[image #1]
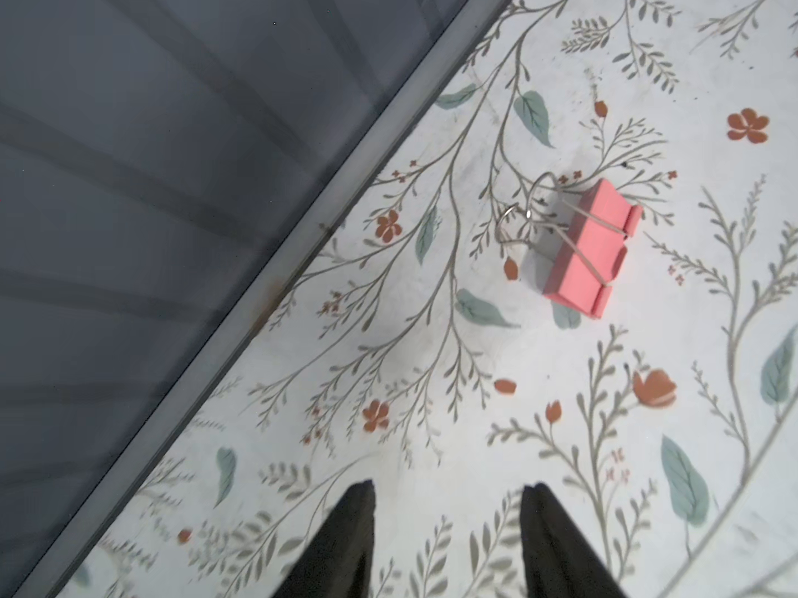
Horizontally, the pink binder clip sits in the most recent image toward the right.
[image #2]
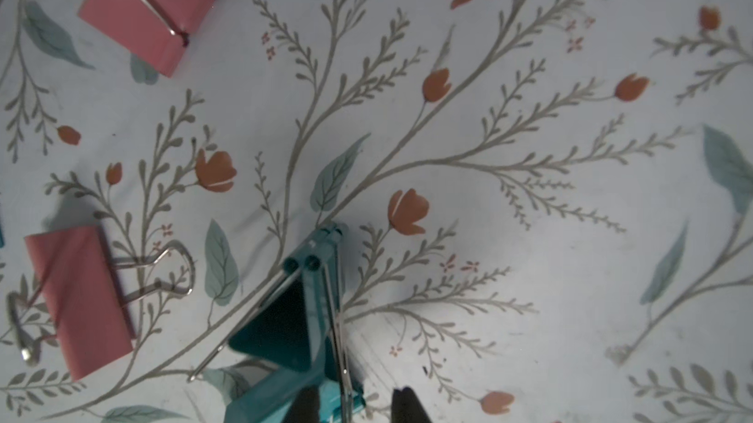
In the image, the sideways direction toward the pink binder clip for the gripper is left.
